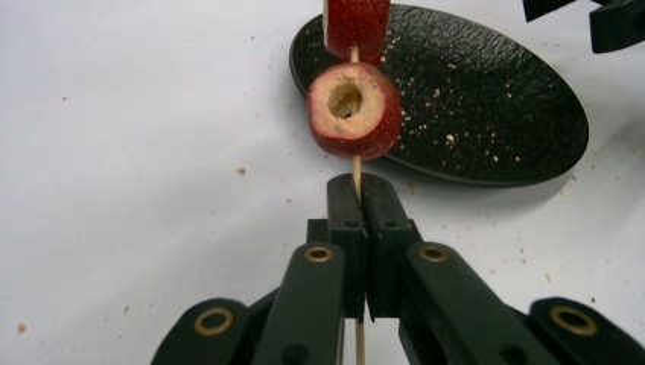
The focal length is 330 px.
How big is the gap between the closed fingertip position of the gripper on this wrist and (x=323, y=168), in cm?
8.1

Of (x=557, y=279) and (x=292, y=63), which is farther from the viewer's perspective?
(x=292, y=63)

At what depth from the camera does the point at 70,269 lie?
137mm

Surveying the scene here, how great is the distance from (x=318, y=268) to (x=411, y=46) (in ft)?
0.856

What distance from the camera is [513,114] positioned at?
23.3 cm

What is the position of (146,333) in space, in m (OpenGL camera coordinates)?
(-0.067, -0.059, -0.126)

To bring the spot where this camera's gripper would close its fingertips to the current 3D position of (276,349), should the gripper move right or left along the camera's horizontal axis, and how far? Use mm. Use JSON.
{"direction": "left", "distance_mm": 17}

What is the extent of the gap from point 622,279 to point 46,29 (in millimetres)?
401

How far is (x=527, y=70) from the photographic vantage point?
0.860ft

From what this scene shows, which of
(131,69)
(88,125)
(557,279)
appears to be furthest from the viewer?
(131,69)

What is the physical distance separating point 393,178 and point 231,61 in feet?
0.493

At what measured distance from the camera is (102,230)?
14.9 centimetres

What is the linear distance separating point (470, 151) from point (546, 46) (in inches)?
9.25

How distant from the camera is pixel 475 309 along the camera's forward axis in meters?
0.053

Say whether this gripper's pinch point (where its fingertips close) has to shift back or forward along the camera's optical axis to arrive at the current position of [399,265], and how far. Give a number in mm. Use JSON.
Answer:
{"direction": "back", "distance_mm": 41}

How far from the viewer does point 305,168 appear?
190 mm

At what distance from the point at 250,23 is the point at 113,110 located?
144 millimetres

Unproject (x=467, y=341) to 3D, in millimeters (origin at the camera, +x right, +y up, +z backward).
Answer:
(21, -23, -46)

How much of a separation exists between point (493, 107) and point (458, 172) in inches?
3.79

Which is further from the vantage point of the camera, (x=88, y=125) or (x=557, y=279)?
(x=88, y=125)

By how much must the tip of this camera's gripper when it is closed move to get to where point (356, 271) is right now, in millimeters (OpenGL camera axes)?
(-3, -14, 37)

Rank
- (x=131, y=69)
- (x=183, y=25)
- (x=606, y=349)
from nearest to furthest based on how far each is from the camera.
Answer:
(x=606, y=349) < (x=131, y=69) < (x=183, y=25)

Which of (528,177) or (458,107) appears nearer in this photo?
(528,177)

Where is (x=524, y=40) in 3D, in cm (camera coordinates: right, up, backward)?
(21.3, 14.9, -34.2)

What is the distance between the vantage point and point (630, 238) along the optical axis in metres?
0.189

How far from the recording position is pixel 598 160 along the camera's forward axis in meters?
0.230

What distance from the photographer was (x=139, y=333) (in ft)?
0.411
